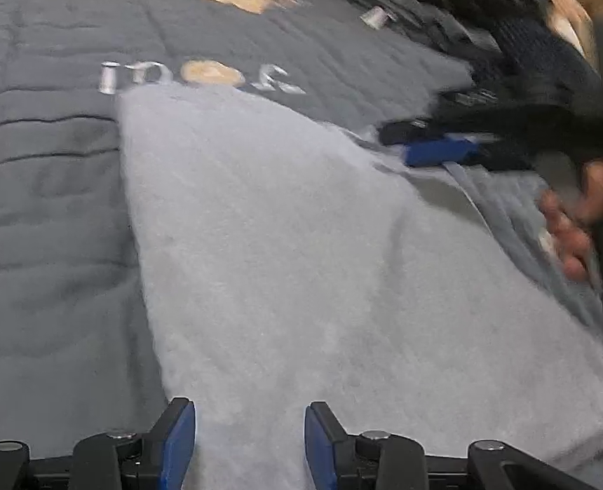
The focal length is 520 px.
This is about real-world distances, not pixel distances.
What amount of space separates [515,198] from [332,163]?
219mm

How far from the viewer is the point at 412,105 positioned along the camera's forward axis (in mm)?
561

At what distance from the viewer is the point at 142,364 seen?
0.218 metres

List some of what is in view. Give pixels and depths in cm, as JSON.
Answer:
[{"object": "light grey garment", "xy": [306, 257], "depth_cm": 25.7}]

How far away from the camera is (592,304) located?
0.361 metres

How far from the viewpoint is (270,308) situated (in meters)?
0.226

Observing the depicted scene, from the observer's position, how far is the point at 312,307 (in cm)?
23.3

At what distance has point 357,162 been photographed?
0.338 meters

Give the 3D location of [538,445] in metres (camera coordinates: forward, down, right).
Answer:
(0.218, 0.092, 0.115)

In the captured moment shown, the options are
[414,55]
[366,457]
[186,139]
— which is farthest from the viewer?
[414,55]

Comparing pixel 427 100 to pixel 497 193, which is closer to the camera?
pixel 497 193

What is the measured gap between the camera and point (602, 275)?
0.269m

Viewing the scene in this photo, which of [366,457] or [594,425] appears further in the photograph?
[594,425]

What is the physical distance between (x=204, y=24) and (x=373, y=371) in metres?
0.537

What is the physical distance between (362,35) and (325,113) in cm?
32.7

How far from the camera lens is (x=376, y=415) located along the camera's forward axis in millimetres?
198

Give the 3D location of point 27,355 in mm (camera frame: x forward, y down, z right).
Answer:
(203, 47, -119)

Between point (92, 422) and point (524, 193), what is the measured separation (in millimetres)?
426
